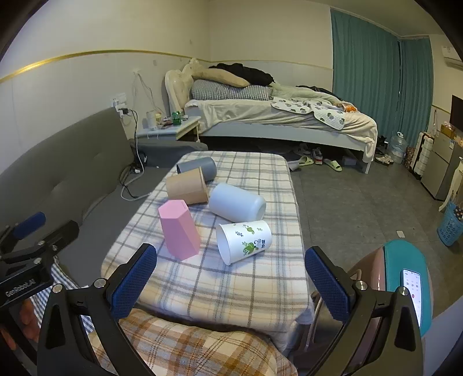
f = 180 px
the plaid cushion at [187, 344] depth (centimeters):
16.8
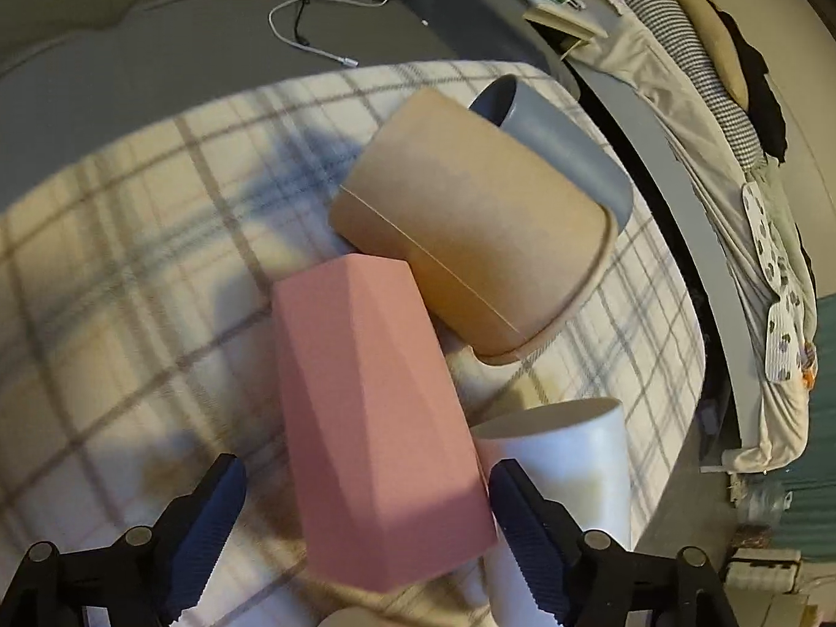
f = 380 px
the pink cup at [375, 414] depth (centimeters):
9.9
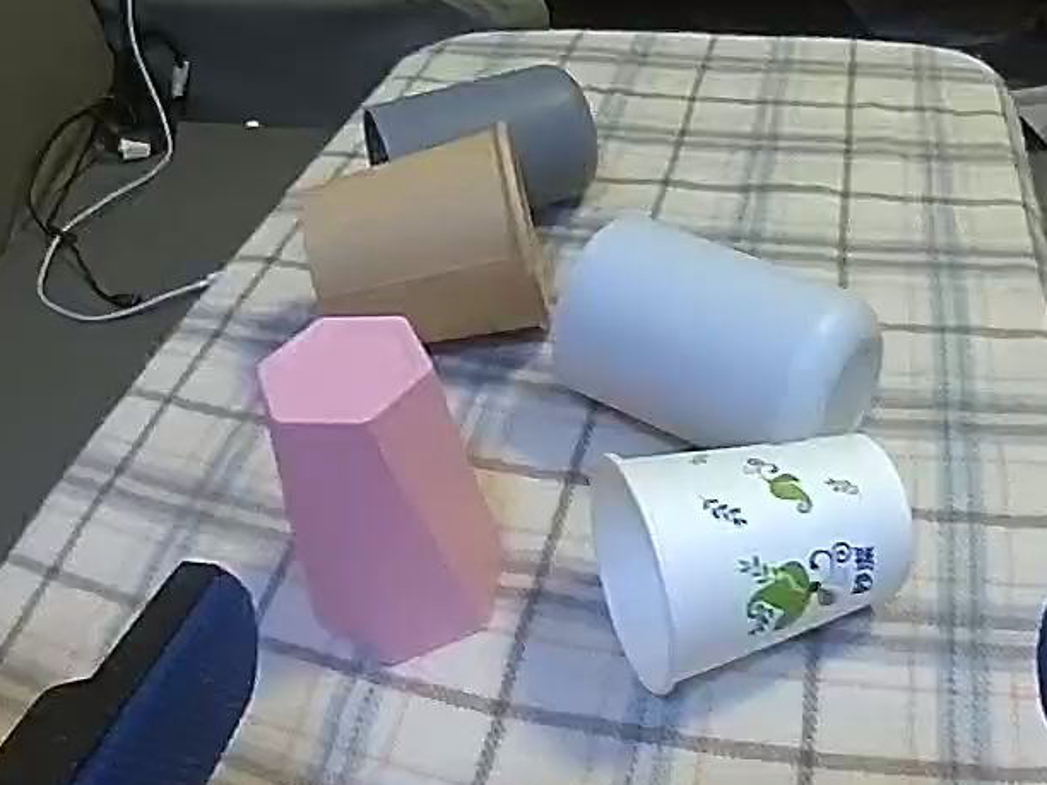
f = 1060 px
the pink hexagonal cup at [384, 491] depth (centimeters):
28.6
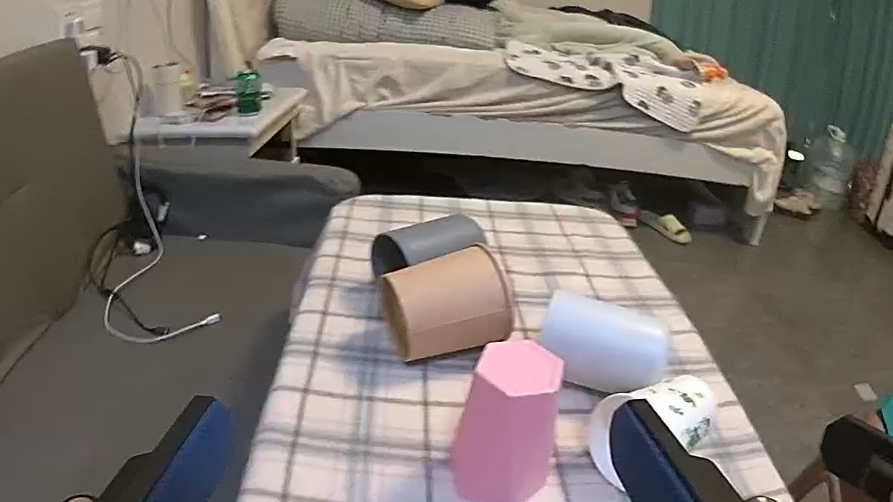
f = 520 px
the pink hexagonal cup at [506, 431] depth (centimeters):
27.6
